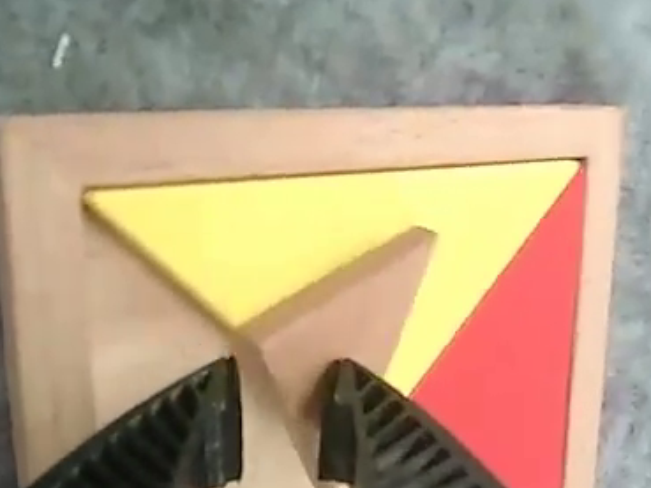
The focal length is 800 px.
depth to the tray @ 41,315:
113 millimetres.
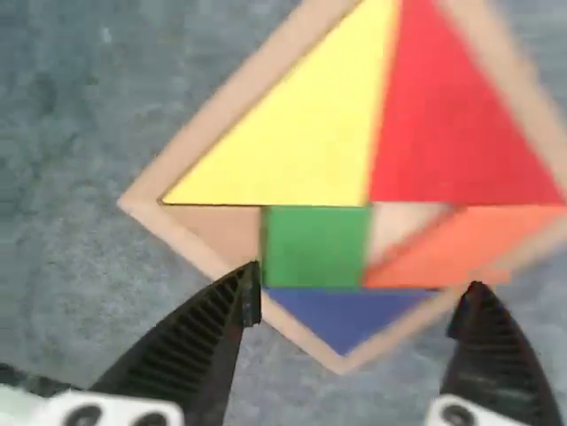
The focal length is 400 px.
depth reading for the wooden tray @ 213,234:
159 millimetres.
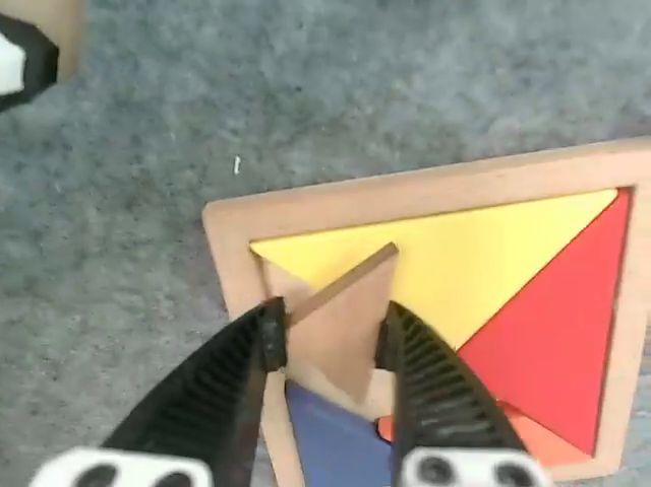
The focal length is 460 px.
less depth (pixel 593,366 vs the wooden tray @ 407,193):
The wooden tray @ 407,193.
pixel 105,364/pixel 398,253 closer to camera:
Pixel 398,253.
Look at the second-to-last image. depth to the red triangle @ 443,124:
137 millimetres.
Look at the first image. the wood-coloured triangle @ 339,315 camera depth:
135 millimetres.
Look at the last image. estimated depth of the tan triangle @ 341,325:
130 millimetres.
